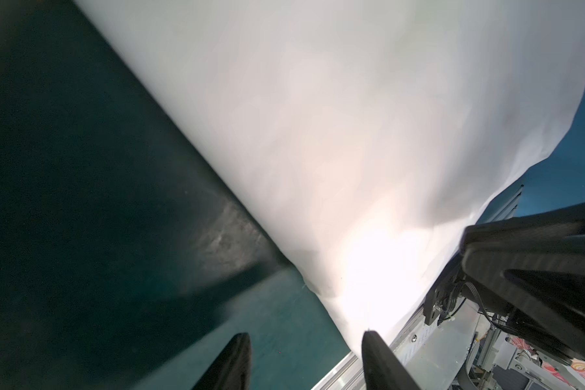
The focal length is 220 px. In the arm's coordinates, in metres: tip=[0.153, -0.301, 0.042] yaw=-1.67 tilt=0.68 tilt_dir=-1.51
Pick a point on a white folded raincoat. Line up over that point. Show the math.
White folded raincoat: at (337, 134)
Going straight down, the gripper lands at: (275, 282)
Offset right in the picture ≈ 0.016 m
Offset up in the picture ≈ 0.073 m
Picture right, in the arm's axes = (cos(yaw), sin(yaw)) = (cos(-1.67), sin(-1.67)) = (-0.099, -0.995)
Picture up, in the arm's axes = (-sin(yaw), cos(yaw)) = (0.995, -0.099)
Move = offset right * picture right + offset up * picture up = 0.016 * (-0.099, -0.995) + 0.073 * (0.995, -0.099) = (0.071, -0.023) m
Target = tip + move = (0.153, -0.301) + (0.071, -0.023) = (0.224, -0.324) m
Distance to move = sqrt(0.071^2 + (-0.023)^2) = 0.075 m
Lined up already (within 0.02 m)? 0.075 >= 0.02, so no
